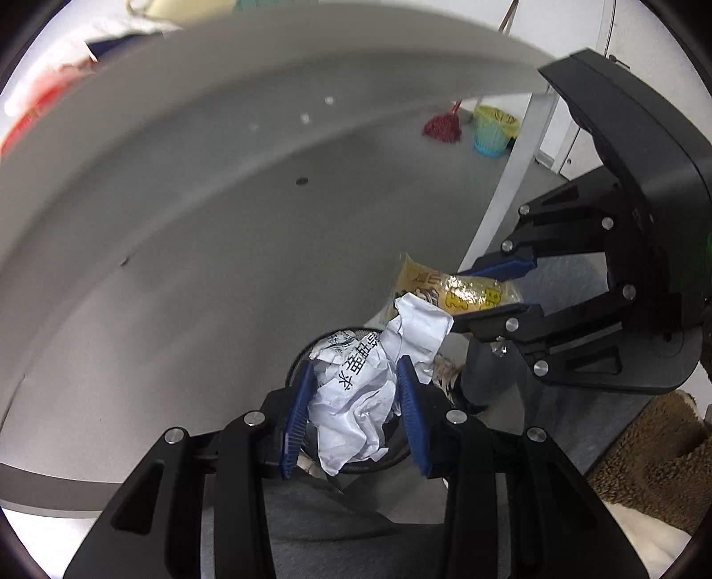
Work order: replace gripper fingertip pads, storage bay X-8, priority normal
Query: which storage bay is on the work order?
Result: Bay X-8
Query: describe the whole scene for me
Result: Two black grippers with blue tips are working beside a pale table, one at a crumpled printed sheet and the other with a yellowish plastic wrapper. A round bin with a dark rim sits below them on a grey floor. A red mop or broom head and a teal bucket with a yellow liner stand in the background.
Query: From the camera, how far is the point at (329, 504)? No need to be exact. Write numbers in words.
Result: seven inches
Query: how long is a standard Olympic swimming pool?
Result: An Olympic swimming pool is 50 metres long.
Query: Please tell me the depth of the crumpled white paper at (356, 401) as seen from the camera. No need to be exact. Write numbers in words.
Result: four inches
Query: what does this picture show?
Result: A wrist-camera view of a black gripper with blue fingertips at a crumpled sheet of paper above a dark round-rimmed bin, while a second gripper holds a yellowish wrapper.
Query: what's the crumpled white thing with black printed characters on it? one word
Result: Paper
